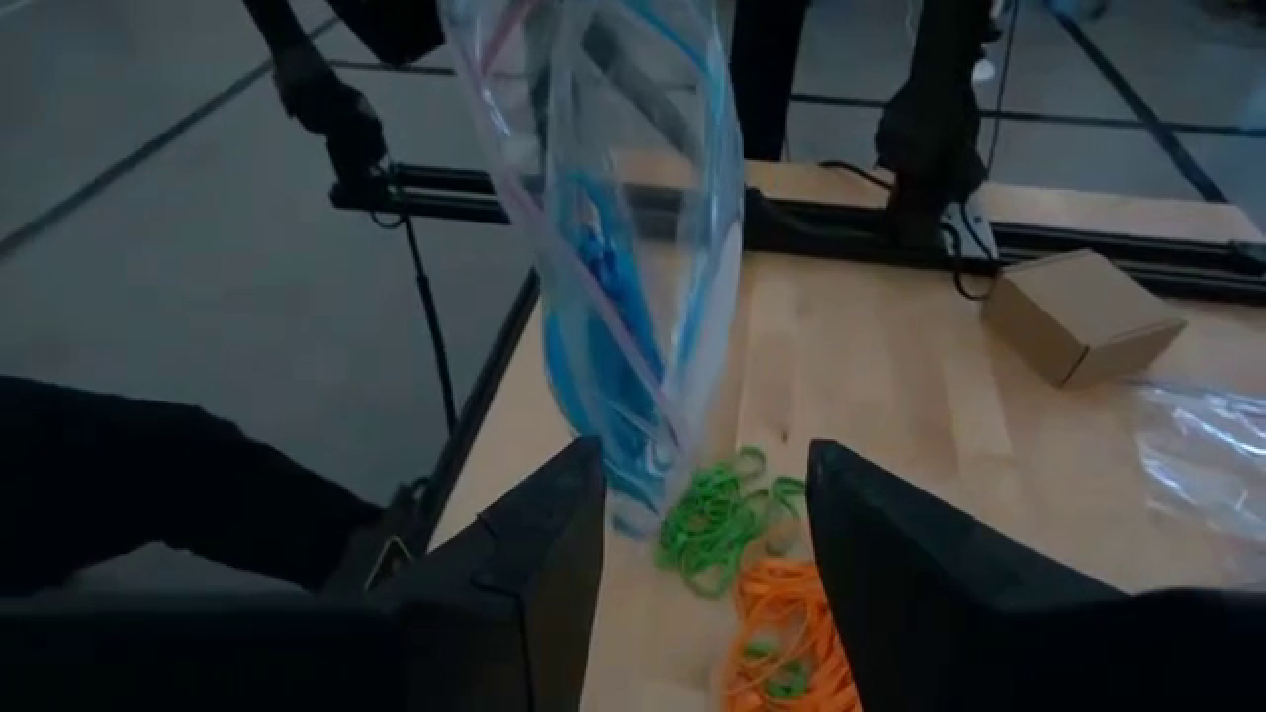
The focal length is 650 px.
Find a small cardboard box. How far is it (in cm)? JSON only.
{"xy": [1075, 315], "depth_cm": 53.3}
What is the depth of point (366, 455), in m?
1.347
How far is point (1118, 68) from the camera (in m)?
2.768
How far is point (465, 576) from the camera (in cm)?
6.2
